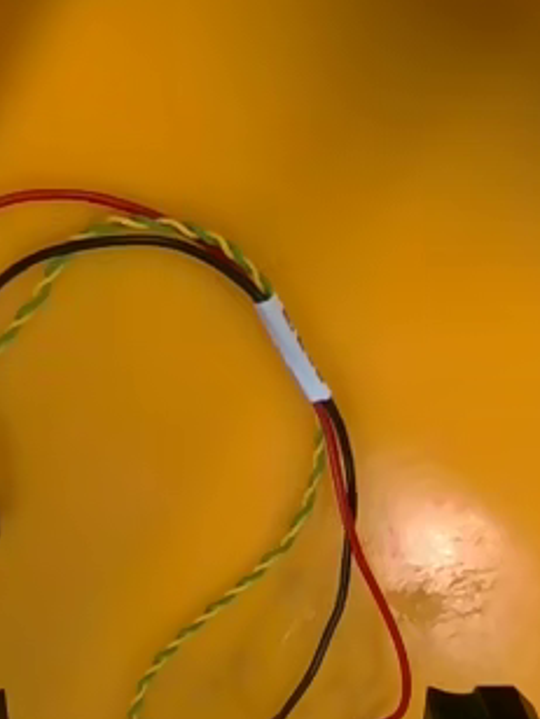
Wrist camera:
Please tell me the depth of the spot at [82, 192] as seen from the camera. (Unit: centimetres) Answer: 16.0 cm, roughly.
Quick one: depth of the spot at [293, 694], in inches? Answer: I'd estimate 8.7 in.
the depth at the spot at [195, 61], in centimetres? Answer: 15.3 cm.
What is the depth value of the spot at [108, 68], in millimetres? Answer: 152 mm.
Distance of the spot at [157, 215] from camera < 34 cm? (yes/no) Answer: Yes.
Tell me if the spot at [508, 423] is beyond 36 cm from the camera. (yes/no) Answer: No.
